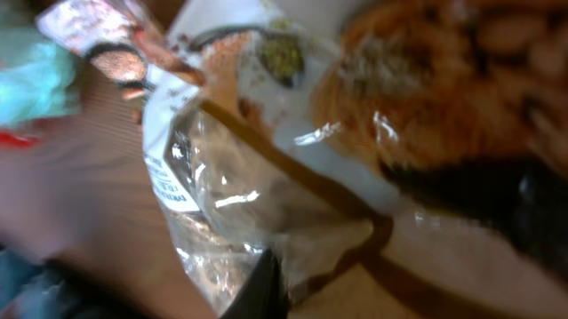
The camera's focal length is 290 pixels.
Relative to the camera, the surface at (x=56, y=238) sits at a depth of 34 cm.
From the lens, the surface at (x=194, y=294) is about 22 cm away.
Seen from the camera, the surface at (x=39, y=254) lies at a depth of 42 cm.
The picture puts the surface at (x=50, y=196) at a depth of 28 cm.
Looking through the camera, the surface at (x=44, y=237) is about 37 cm away.
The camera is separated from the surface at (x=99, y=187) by 21 cm.
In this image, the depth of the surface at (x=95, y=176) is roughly 21 cm.
